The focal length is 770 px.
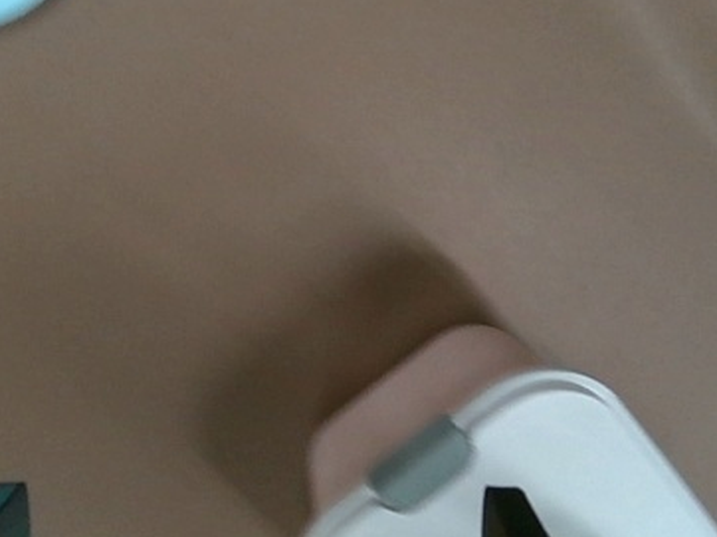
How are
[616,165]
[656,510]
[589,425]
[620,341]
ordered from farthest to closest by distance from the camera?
[620,341] > [616,165] > [656,510] > [589,425]

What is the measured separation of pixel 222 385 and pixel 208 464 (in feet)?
0.238

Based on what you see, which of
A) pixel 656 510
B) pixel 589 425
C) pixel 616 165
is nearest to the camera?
pixel 589 425

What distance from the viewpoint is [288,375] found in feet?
2.001

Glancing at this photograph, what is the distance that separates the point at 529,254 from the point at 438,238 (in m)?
0.077

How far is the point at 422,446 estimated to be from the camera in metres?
0.477

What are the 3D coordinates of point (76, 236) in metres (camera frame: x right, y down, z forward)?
(-0.203, -0.023, 0.539)

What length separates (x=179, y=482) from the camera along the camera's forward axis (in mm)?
623

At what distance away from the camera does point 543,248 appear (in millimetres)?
617

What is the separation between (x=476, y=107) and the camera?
1.860ft

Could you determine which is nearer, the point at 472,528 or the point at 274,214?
the point at 472,528

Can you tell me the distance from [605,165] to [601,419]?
0.211 meters

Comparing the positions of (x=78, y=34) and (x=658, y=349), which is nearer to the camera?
(x=78, y=34)

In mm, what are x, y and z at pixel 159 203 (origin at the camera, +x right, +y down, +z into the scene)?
(-143, -47, 542)

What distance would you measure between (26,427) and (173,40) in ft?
1.035

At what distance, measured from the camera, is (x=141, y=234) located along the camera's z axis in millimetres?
548

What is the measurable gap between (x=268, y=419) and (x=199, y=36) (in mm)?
301

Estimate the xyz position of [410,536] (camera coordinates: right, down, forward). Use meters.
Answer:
(0.032, 0.168, 0.492)

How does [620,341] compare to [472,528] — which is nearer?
[472,528]

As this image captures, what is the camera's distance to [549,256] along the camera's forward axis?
620mm

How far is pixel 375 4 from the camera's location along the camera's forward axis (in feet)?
1.728

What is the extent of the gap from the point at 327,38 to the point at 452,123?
112mm

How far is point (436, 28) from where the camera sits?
541 millimetres
